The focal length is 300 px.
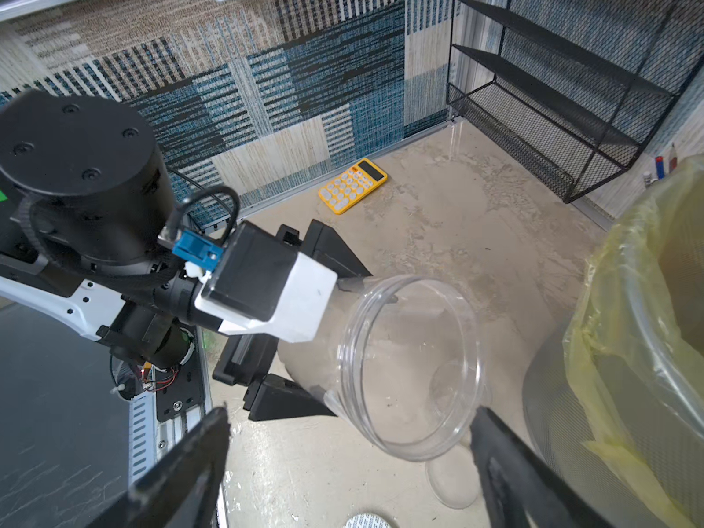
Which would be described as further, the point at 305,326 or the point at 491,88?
the point at 491,88

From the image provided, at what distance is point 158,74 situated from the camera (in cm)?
49.6

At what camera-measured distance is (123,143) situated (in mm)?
133

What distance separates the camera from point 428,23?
0.612 m

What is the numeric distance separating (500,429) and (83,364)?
0.692 meters

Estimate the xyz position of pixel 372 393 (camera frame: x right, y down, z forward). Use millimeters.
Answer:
(8, 49, 121)

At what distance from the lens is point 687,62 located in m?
0.374

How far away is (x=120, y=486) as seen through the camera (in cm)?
41.7

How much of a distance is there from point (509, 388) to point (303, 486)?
30.2 centimetres

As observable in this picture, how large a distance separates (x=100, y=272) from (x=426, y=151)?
2.163 ft

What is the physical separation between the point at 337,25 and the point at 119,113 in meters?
0.545

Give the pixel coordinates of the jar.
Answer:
[408, 365]

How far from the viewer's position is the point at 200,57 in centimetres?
50.3

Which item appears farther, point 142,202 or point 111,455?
point 111,455

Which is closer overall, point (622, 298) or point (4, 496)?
point (622, 298)

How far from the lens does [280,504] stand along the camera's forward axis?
38.1 centimetres

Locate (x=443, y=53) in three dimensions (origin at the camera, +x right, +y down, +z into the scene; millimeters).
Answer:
(209, -448, 673)

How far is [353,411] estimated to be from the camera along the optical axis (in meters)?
0.121
